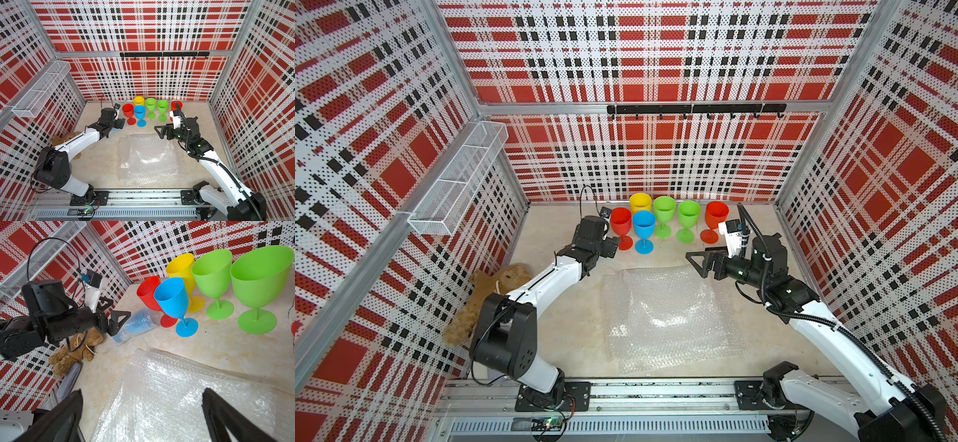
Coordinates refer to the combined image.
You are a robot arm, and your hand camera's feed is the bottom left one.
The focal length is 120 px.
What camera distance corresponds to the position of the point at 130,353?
51.3cm

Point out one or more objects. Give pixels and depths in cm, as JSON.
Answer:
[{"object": "grey cloth", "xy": [69, 382], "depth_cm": 57.0}]

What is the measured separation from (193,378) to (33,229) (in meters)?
0.830

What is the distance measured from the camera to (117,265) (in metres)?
0.798

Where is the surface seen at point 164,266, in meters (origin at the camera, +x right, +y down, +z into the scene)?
(0.091, -0.326, 0.664)

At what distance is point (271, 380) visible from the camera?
0.889 ft

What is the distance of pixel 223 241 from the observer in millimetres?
456

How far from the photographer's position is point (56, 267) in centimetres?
58.2

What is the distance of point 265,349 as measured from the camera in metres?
0.301

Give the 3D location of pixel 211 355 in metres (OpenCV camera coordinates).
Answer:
(0.175, 0.062, 0.351)

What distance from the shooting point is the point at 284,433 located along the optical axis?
225mm

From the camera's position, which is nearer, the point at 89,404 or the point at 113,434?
the point at 113,434

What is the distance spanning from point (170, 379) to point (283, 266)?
32.0 centimetres

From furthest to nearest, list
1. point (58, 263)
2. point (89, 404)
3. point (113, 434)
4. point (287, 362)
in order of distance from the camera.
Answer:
point (58, 263) > point (89, 404) > point (113, 434) > point (287, 362)

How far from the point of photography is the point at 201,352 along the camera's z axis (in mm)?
370

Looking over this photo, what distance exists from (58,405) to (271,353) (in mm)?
395

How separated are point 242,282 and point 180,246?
0.403 metres

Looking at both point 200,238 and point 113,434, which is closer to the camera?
point 113,434
